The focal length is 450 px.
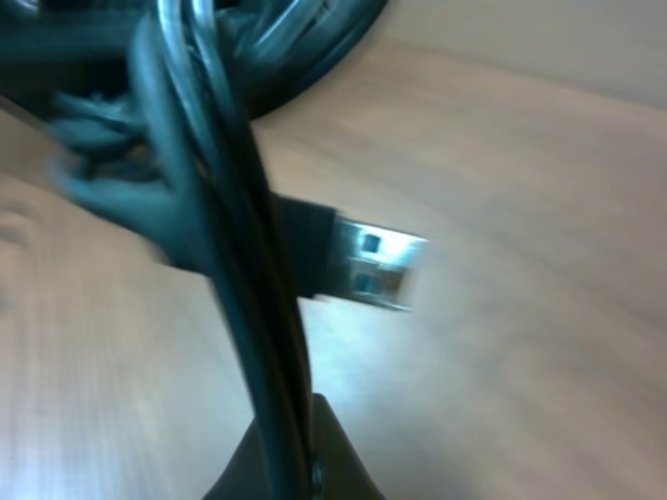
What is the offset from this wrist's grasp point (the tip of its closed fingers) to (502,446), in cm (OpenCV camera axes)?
(9.9, 7.2, 15.7)

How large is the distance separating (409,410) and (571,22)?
17.12 inches

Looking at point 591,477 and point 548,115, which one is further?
point 548,115

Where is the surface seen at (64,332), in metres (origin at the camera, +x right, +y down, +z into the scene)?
(-0.230, 0.071, 0.367)

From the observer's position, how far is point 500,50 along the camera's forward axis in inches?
22.06

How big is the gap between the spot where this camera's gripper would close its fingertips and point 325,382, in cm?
20.8

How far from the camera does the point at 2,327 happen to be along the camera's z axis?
0.386 metres

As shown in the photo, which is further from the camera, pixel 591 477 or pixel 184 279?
pixel 184 279

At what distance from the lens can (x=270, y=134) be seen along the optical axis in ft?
1.832

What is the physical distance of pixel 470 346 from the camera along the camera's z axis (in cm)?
30.0

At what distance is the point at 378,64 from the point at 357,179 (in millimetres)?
281

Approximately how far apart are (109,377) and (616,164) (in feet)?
1.487

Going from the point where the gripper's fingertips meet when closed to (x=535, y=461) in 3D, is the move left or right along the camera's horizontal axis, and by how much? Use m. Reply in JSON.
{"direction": "right", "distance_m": 0.113}

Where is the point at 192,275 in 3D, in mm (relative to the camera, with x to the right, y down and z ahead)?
(-126, 23, 392)

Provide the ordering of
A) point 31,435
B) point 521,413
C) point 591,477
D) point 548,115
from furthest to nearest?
point 548,115 > point 31,435 > point 521,413 > point 591,477

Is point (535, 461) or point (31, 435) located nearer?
point (535, 461)

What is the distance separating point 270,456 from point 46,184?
2.107 feet

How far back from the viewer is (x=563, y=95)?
503mm

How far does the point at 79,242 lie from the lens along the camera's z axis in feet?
1.511

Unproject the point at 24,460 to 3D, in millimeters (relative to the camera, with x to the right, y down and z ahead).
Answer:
(-210, 143, 287)

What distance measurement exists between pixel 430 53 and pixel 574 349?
0.494m

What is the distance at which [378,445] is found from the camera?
0.262m

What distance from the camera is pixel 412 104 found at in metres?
0.546

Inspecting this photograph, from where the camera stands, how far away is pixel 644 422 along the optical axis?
0.251 metres

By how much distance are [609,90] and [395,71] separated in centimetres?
25.7

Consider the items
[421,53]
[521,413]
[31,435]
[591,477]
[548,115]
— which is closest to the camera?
[591,477]

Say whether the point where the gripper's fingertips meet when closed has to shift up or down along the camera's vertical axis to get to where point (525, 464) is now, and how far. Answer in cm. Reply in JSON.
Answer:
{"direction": "down", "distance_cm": 7.8}
